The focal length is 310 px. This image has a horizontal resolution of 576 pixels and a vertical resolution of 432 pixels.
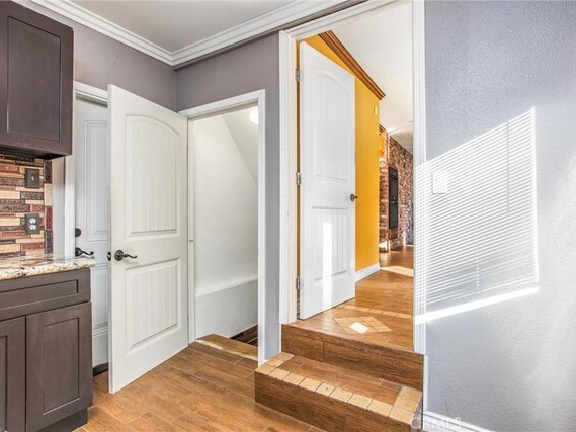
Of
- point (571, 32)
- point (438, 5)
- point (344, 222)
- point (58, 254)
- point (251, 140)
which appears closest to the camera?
point (571, 32)

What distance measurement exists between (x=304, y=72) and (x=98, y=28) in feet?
5.07

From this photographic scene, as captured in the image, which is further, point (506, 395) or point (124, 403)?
point (124, 403)

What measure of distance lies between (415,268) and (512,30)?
1.28m

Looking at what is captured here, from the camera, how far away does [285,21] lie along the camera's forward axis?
2190 millimetres

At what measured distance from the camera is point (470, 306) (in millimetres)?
1659

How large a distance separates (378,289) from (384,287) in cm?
13

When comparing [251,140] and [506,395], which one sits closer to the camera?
[506,395]

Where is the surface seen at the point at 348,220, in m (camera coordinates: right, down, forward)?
(0.55, 0.04, 2.87)

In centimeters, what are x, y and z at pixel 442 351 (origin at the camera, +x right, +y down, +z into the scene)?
(83, 73, 171)

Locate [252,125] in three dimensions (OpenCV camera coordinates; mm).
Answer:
(-417, -1051, 3655)

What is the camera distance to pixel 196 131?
3.06 metres

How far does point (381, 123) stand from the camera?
5.82m

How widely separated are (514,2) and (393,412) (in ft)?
6.85

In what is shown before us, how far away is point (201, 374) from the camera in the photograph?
230 cm

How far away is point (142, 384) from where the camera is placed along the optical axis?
2.15m

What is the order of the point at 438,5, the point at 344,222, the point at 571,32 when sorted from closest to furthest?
the point at 571,32 → the point at 438,5 → the point at 344,222

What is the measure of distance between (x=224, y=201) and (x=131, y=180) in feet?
4.19

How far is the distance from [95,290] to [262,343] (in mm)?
1362

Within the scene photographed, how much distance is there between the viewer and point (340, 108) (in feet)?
9.06

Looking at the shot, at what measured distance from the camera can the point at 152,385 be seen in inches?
84.1

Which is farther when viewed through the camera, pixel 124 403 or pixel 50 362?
pixel 124 403

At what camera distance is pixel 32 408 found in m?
1.50
